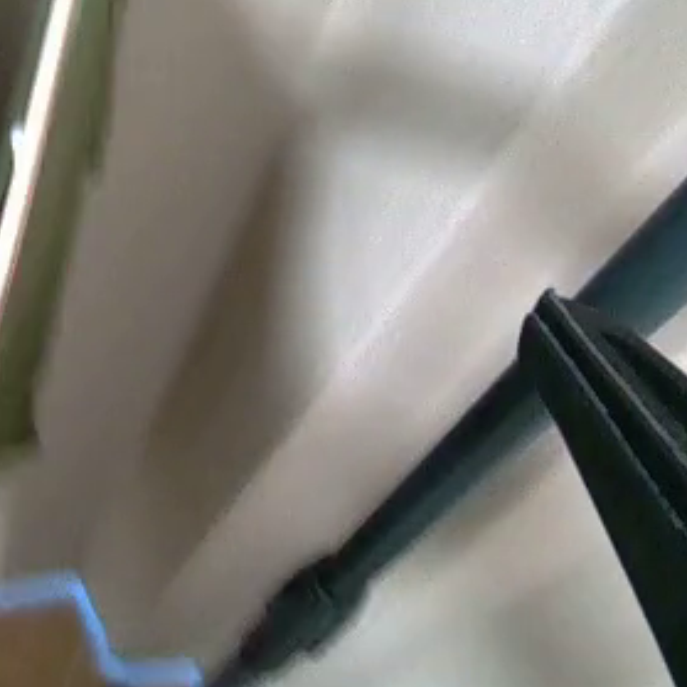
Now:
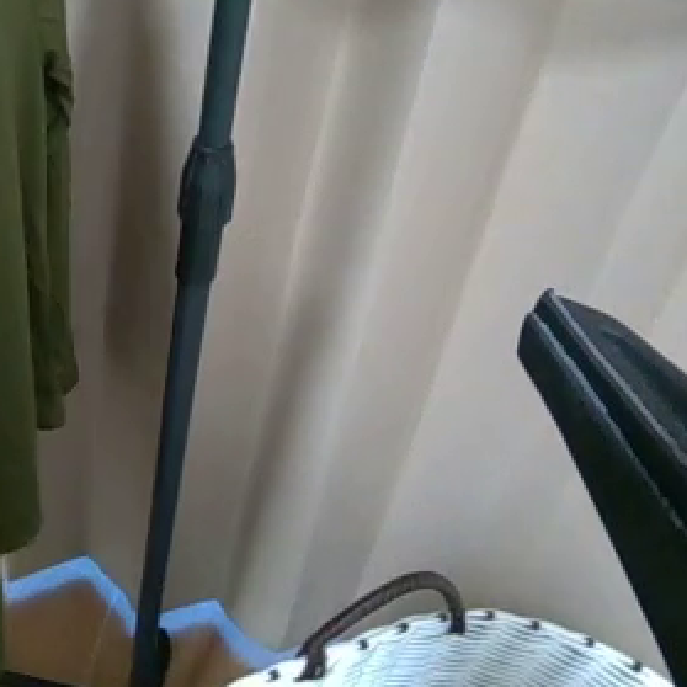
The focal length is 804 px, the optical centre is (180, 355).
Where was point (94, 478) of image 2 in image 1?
[101, 534]
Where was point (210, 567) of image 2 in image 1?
[204, 633]
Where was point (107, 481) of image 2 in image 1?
[113, 541]
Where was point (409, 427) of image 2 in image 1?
[458, 627]
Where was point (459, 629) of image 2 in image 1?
out of view
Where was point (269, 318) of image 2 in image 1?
[340, 491]
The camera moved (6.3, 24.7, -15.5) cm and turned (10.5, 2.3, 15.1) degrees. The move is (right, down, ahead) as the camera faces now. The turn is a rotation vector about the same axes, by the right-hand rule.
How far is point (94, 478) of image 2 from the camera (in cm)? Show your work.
In image 1: (101, 534)
Lens distortion: small
Corrected for the turn = (101, 534) rotated by (-10.5, -2.3, -15.1) degrees = (136, 717)
Disparity in y = 717 - 478 = 239 px
Pixels from centre = 717 - 355 = 362 px
Depth = (focal length × move down - pixels from centre × move ahead) / disparity = (804 × 24.7 - 362 × (-15.5)) / 239 = (19858.8 - (-5611)) / 239 = 25469.8 / 239 = 106.6 cm
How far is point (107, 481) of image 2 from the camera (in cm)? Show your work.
In image 1: (113, 541)
Lens distortion: small
Corrected for the turn = (113, 541) rotated by (-10.5, -2.3, -15.1) degrees = (150, 721)
Disparity in y = 721 - 481 = 240 px
Pixels from centre = 721 - 355 = 366 px
Depth = (focal length × move down - pixels from centre × move ahead) / disparity = (804 × 24.7 - 366 × (-15.5)) / 240 = (19858.8 - (-5673)) / 240 = 25531.8 / 240 = 106.4 cm
